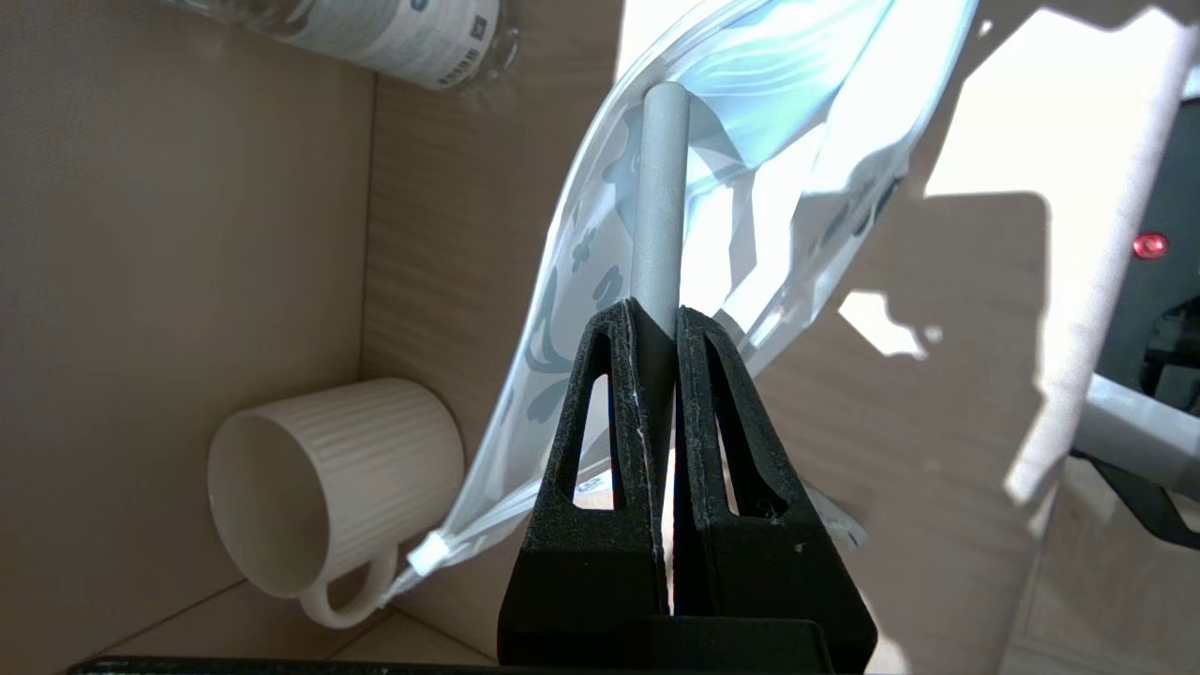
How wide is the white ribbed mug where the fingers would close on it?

Roughly 4.0 inches

